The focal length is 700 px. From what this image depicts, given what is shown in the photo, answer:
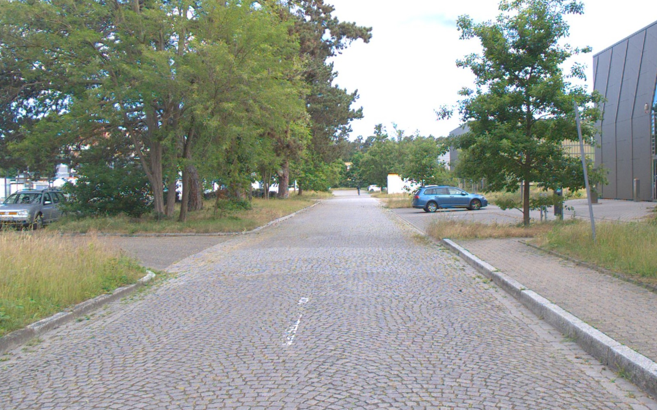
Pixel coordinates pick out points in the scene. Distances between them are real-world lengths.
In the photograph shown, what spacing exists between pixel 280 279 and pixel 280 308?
3015mm

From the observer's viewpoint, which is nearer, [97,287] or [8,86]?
[97,287]

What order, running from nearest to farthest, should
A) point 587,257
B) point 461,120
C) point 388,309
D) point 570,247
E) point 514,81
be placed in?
1. point 388,309
2. point 587,257
3. point 570,247
4. point 461,120
5. point 514,81

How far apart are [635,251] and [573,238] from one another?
2.76 metres

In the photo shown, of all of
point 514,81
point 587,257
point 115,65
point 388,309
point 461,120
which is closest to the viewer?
point 388,309

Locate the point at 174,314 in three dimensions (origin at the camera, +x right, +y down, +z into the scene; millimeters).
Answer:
(-1969, 1331, 9118)

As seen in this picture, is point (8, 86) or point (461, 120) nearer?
point (461, 120)

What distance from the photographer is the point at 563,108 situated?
19240 millimetres

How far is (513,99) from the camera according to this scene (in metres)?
20.0

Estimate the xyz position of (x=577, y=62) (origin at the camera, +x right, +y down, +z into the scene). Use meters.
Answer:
(6.72, -3.65, 18.53)

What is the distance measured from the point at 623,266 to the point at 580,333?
13.1ft

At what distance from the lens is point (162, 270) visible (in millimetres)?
14604

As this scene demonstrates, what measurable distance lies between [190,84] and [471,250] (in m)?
14.3

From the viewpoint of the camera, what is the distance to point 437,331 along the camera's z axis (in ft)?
24.8

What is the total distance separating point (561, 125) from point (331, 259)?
863 centimetres

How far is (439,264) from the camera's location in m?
14.2

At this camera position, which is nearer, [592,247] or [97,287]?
[97,287]

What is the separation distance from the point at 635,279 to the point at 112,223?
61.9 feet

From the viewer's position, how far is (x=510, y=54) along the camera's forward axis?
20725mm

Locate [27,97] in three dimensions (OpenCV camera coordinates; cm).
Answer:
(-1384, -471, 3271)

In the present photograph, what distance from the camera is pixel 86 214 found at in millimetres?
26255

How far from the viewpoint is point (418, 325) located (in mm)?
7844

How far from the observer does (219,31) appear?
2425 centimetres
